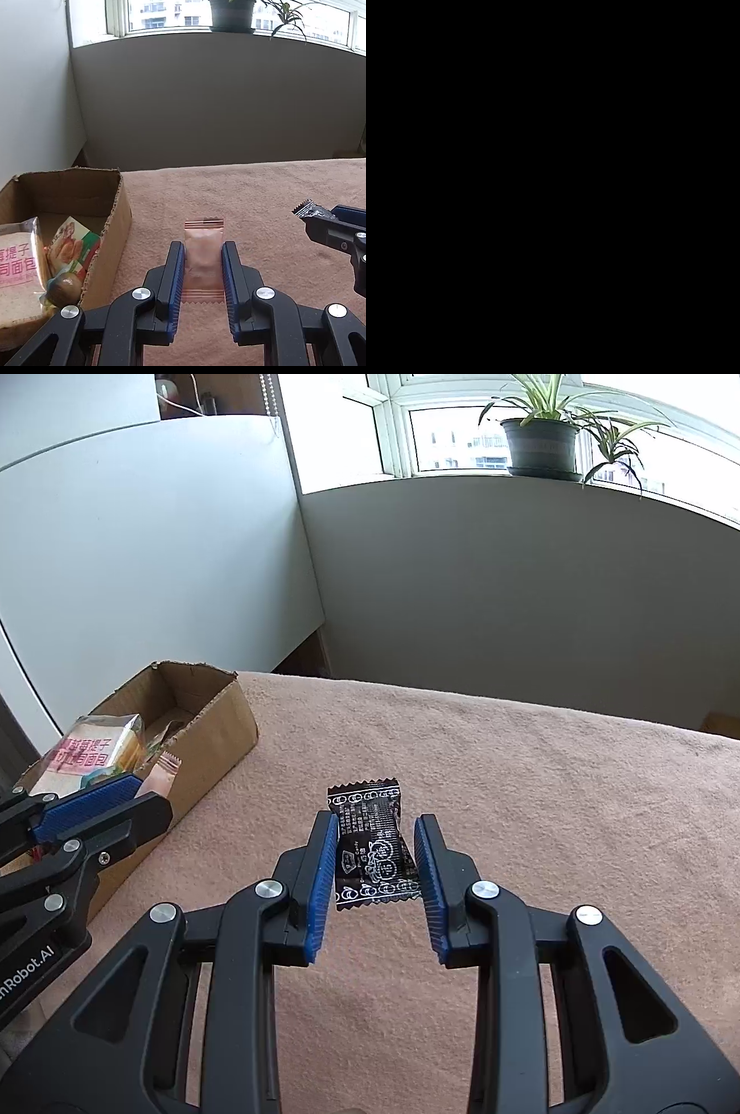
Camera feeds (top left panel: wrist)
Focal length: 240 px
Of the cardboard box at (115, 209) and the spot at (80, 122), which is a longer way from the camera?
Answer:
My answer is the spot at (80, 122).
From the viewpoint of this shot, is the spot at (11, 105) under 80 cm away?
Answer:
yes
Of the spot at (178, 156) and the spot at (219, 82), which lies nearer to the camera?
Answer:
I'd say the spot at (219, 82).
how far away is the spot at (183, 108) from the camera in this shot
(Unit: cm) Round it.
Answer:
I'd estimate 72 cm.
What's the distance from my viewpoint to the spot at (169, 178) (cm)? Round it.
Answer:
Looks like 33 cm.
